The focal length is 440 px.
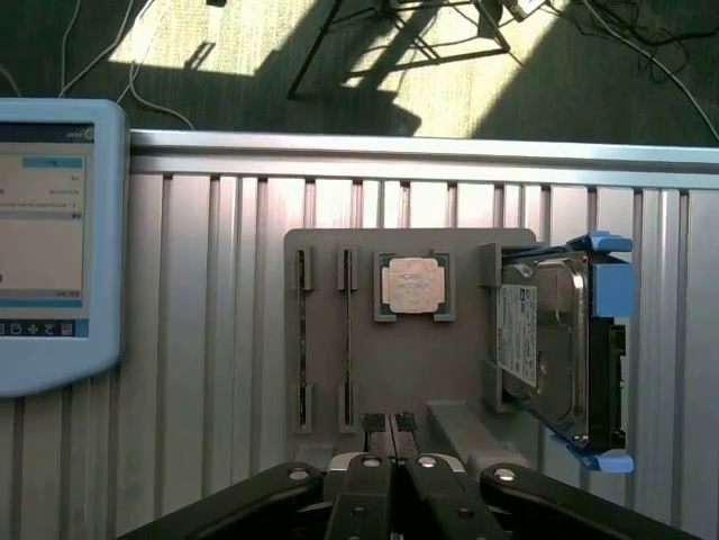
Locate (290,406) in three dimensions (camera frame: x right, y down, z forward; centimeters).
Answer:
(-5.5, 10.7, 36.1)

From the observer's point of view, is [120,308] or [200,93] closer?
[120,308]

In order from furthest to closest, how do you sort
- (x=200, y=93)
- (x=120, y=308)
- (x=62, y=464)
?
(x=200, y=93)
(x=62, y=464)
(x=120, y=308)

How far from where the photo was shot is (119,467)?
0.365m

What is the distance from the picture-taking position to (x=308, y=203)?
1.223ft

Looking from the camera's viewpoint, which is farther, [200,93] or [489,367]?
[200,93]

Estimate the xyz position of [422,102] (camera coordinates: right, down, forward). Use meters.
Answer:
(0.175, -0.466, 1.191)

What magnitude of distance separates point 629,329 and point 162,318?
1.288ft

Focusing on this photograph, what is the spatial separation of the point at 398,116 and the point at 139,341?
997 mm

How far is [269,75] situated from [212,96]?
161 millimetres

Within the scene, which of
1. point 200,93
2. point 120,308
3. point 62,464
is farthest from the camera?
point 200,93

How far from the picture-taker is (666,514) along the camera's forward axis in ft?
1.212

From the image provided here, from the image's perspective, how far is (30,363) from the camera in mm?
326

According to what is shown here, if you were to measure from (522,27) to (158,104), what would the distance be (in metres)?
1.013

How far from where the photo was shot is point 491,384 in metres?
0.337

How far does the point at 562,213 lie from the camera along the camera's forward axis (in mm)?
371

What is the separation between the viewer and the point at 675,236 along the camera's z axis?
37.2 centimetres

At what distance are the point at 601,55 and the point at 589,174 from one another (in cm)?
108.8

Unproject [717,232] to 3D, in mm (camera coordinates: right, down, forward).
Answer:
(306, -37, 372)

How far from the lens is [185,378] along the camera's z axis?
1.198ft

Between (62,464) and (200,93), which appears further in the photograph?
(200,93)

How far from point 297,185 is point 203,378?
178 mm

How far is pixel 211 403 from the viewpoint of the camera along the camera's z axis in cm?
36.5
